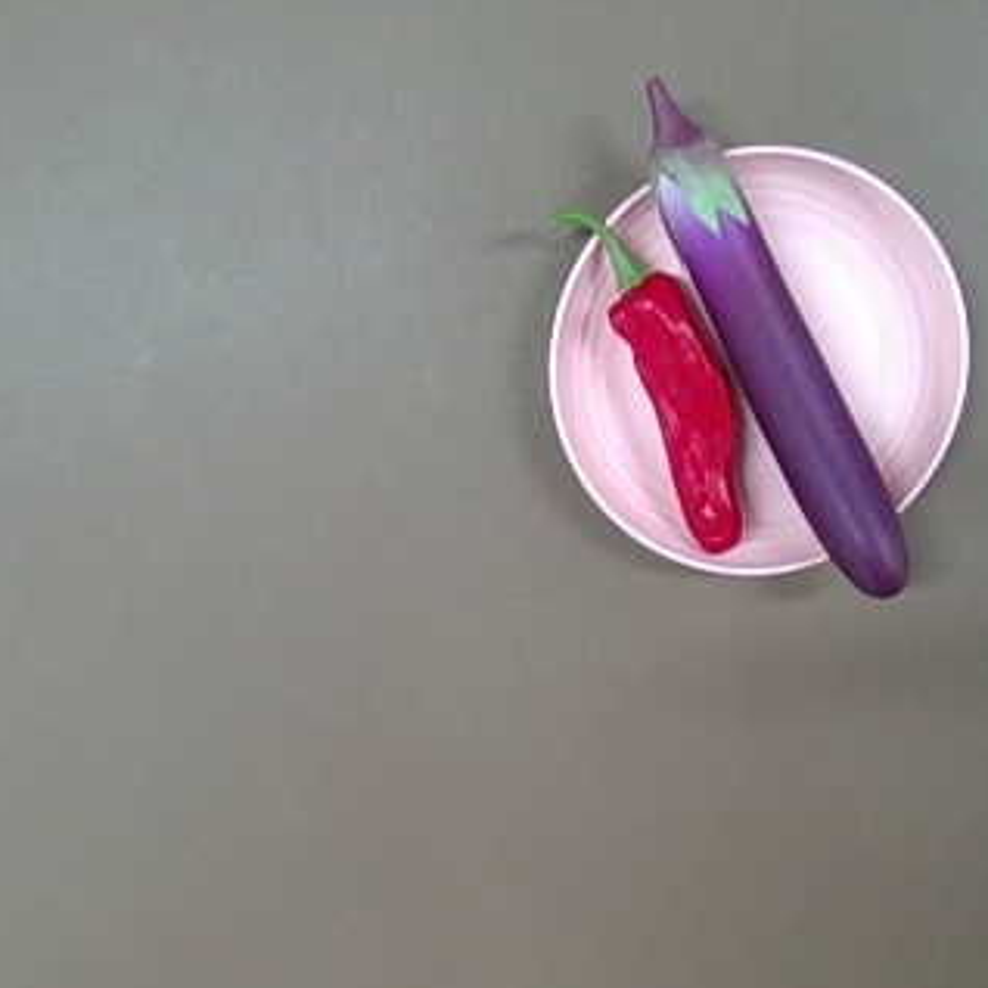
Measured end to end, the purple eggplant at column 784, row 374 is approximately 0.244 meters.
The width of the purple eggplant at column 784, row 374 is 0.035 meters.
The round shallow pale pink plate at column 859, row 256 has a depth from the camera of 0.574 meters.
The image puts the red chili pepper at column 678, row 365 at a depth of 0.557 meters.
